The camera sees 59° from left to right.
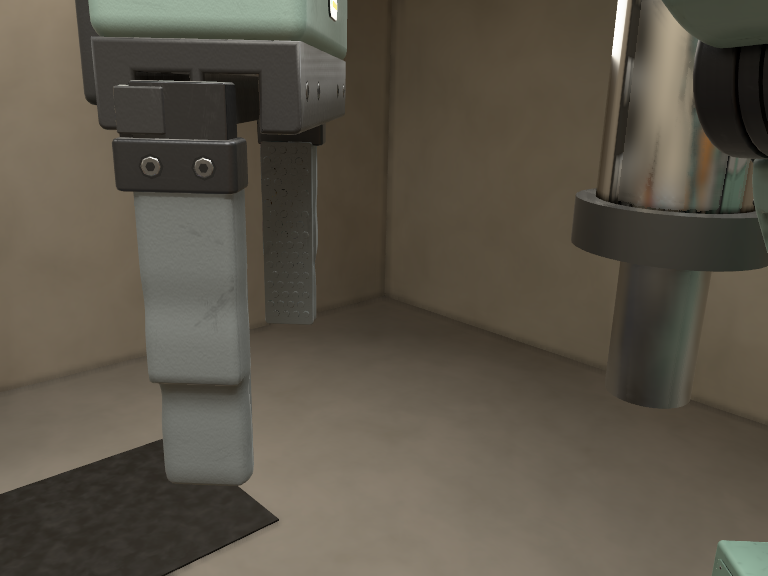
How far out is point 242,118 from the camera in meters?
0.18

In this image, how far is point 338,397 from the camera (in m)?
2.74

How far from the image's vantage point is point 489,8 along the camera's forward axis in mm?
3184

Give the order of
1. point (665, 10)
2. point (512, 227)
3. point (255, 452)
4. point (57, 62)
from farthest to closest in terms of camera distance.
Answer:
point (512, 227) → point (57, 62) → point (255, 452) → point (665, 10)

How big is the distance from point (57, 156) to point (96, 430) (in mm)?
1086

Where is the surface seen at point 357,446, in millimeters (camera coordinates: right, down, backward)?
(-93, 556, -2368)

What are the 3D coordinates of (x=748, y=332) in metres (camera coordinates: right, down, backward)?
(1.396, 0.170, -2.584)

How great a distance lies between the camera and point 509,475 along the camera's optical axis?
221.2 cm

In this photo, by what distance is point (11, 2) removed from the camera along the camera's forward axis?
7.997 feet

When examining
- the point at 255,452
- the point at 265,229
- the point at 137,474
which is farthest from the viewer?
the point at 255,452

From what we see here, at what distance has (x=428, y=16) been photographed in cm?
346.3

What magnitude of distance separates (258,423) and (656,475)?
1402 mm

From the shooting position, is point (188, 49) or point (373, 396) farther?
point (373, 396)

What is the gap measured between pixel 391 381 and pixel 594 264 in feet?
3.44

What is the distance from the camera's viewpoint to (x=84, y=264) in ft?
9.27

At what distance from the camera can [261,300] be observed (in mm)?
3484

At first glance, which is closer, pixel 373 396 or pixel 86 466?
pixel 86 466

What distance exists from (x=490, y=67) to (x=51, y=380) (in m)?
2.43

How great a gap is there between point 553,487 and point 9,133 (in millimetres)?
2322

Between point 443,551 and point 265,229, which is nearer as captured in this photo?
point 265,229

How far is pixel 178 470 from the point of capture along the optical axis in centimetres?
16.4

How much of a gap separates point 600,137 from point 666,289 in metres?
2.24

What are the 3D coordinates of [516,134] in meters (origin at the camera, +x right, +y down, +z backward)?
(0.628, -0.728, -3.197)
